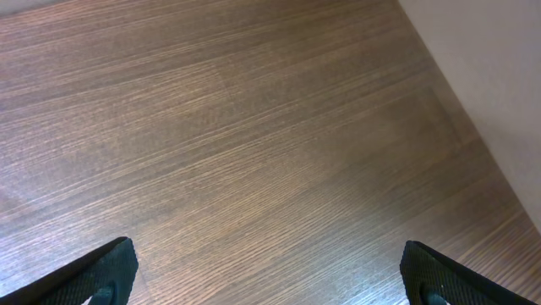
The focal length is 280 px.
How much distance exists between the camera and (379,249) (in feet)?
1.110

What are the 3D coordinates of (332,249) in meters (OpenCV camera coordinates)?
(0.077, 0.117, 0.328)

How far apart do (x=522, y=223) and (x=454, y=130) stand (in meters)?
0.161

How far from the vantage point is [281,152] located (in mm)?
342

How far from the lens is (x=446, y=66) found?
0.414m

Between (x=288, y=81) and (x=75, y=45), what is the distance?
26.1 centimetres

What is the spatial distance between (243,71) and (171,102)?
0.327ft

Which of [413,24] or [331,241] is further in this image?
[413,24]

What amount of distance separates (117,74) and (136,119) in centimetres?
6.2

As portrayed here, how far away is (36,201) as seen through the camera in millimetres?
279

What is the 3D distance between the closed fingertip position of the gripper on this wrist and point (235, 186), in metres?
0.230

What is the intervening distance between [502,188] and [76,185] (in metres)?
0.556

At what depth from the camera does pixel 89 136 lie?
302 mm

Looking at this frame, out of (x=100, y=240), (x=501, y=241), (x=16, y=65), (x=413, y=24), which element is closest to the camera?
(x=100, y=240)

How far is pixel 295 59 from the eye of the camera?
37.6 cm

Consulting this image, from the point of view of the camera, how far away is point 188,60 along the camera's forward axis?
13.58 inches

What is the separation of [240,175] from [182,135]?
0.083 meters

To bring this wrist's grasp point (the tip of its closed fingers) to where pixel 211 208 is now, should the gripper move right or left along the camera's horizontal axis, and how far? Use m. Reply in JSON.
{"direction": "left", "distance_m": 0.064}

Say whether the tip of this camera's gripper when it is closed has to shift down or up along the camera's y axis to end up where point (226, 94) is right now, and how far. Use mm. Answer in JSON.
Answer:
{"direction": "up", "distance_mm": 106}

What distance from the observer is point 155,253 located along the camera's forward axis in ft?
0.950

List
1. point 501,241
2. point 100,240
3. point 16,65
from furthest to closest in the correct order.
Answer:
1. point 501,241
2. point 16,65
3. point 100,240

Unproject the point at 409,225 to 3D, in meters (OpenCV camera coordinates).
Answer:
(0.184, 0.096, 0.354)

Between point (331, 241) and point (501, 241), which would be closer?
point (331, 241)

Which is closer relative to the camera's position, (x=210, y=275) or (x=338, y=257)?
(x=210, y=275)

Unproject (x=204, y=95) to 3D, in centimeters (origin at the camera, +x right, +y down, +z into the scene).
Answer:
(-7.8, -6.9, 33.9)

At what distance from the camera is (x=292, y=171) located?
0.339 m

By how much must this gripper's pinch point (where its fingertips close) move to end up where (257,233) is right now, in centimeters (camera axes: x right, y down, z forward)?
(-1.2, 5.9, 22.0)
